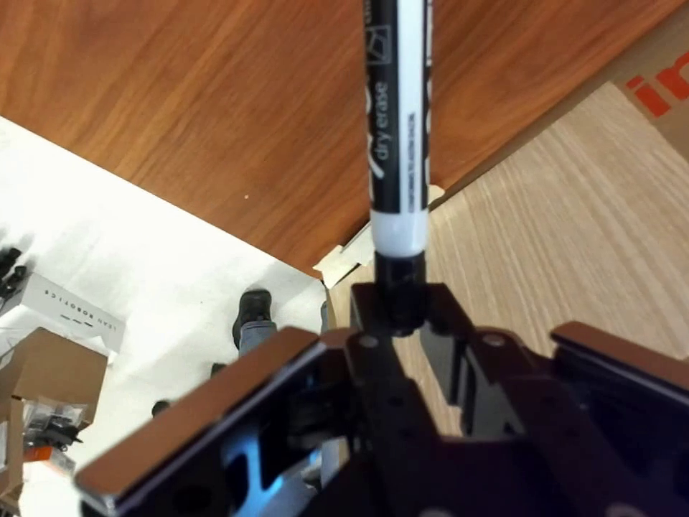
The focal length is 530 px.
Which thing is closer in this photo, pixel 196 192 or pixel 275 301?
pixel 196 192

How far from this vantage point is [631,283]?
0.224 meters

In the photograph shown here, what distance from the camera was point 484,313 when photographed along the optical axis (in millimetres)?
274

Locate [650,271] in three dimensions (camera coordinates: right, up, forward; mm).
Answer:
(123, -5, 220)

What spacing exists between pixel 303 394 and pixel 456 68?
0.210 m

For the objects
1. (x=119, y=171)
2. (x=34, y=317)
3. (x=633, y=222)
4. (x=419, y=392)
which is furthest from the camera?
(x=34, y=317)

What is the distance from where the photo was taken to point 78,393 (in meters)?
1.364

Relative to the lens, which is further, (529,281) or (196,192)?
(196,192)

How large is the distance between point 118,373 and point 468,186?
1.700m

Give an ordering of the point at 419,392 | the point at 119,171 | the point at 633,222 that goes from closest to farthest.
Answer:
1. the point at 419,392
2. the point at 633,222
3. the point at 119,171

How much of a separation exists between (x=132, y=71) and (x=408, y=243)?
184 millimetres

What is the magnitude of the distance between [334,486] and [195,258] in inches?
53.27

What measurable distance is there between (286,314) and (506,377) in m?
1.507

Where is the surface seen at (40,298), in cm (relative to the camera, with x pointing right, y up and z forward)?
(-78.1, -10.3, 131.4)

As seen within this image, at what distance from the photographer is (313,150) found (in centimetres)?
29.8

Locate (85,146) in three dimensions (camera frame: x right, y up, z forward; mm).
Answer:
(-144, 62, 285)

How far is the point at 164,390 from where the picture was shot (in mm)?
1839

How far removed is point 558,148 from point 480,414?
0.201 m

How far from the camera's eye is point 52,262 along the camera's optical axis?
134.0cm

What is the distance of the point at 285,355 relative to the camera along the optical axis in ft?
0.385

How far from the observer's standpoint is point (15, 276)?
1.282 m

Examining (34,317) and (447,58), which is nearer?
(447,58)

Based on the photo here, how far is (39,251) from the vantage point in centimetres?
130.6
